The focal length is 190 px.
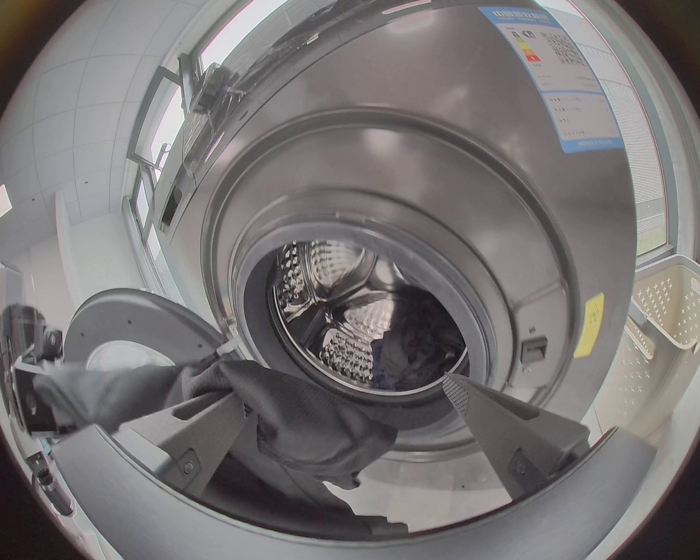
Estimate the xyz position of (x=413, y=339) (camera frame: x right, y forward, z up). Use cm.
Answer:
(11.8, 33.5, -11.2)

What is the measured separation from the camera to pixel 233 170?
149mm

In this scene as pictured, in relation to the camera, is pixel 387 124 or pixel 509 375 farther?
pixel 509 375

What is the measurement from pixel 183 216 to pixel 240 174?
152 millimetres

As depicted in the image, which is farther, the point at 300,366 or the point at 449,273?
the point at 300,366

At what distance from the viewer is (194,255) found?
0.788 ft

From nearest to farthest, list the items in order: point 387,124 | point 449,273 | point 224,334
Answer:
point 387,124
point 449,273
point 224,334

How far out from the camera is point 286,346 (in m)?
0.325

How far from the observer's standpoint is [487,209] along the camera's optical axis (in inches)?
3.66

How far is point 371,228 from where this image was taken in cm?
12.6

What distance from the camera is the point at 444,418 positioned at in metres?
0.175

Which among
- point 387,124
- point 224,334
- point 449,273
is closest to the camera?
point 387,124

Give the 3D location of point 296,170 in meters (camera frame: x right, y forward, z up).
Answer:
(-0.041, 0.132, 0.085)

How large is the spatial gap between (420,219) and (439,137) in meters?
0.051

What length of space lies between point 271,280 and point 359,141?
0.221m

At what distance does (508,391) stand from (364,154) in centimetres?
23.5

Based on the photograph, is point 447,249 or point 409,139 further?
point 447,249

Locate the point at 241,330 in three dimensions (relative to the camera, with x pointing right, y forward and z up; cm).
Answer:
(-16.9, 26.4, -8.0)

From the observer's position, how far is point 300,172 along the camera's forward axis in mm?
132

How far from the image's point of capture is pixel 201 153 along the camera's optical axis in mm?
148

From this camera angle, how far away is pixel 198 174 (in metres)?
0.165

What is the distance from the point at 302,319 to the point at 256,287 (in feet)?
0.868

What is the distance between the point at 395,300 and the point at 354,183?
1.215ft
